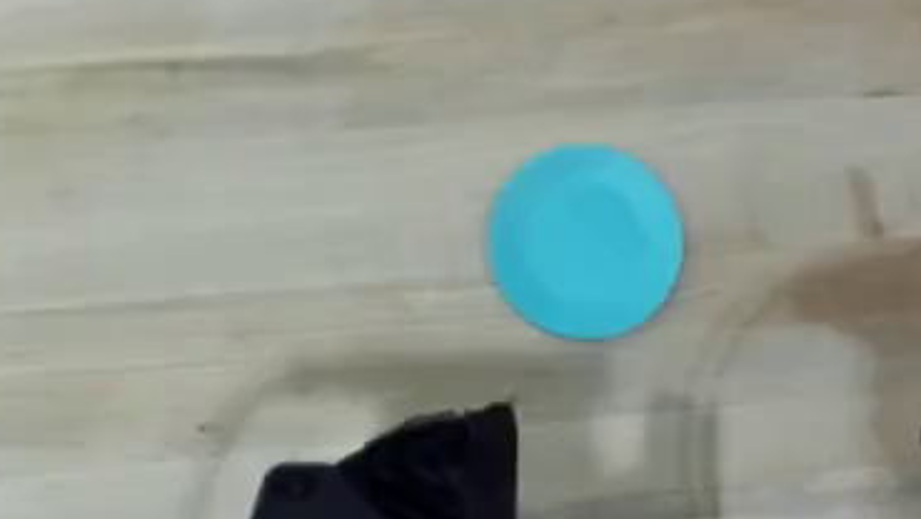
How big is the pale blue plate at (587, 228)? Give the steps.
Real size ≈ 11.6 cm
Edge pixels: (487, 242), (682, 242)
Apparent size = 682 - 487 = 195 px
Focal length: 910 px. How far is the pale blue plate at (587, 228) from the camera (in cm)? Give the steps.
Distance from the camera = focal length * real size / apparent size = 910 * 11.6 / 195 = 54.1 cm
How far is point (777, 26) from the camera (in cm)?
56.0
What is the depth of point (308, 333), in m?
0.52
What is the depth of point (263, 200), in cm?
52.6
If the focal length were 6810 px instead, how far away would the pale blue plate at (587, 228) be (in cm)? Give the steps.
Distance from the camera = focal length * real size / apparent size = 6810 * 11.6 / 195 = 405.1 cm
